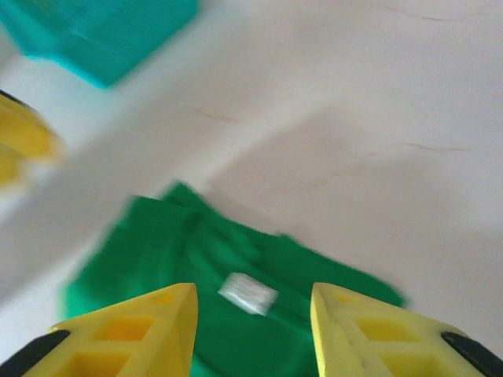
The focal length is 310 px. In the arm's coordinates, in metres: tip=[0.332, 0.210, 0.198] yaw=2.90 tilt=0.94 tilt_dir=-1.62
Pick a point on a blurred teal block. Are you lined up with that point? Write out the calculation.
Blurred teal block: pixel (103, 32)
Going straight down, the gripper lands at: (303, 321)
Error right in the picture ≈ -0.212 m
Error up in the picture ≈ 0.313 m
Picture right, in the arm's axes = (cos(yaw), sin(yaw)) = (cos(2.90), sin(2.90)) = (-0.971, 0.239)
Picture up, in the arm's axes = (-sin(yaw), cos(yaw)) = (-0.239, -0.971)
Move = error right * picture right + error up * picture up = -0.212 * (-0.971, 0.239) + 0.313 * (-0.239, -0.971) = (0.131, -0.355) m
Goal = tip + move = (0.332, 0.210) + (0.131, -0.355) = (0.463, -0.145) m
Distance to move = sqrt(0.131^2 + (-0.355)^2) = 0.378 m
Lined up (within 0.02 m)? 0.378 >= 0.02, so no
